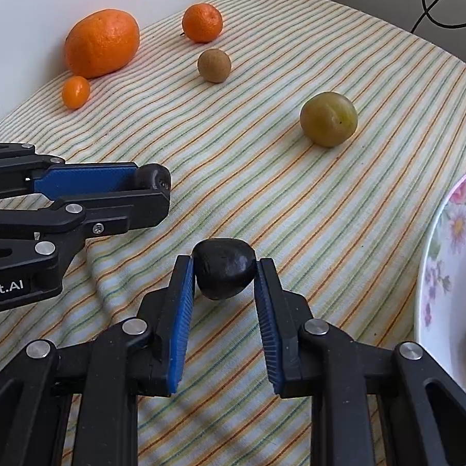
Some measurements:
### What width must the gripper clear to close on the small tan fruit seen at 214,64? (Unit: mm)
Something like 25 mm.

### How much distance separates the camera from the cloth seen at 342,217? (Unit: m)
0.151 m from the camera.

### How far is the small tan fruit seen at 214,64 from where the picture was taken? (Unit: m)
0.218 m.

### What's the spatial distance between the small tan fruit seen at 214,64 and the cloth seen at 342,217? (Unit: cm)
Best guess: 14.0 cm.

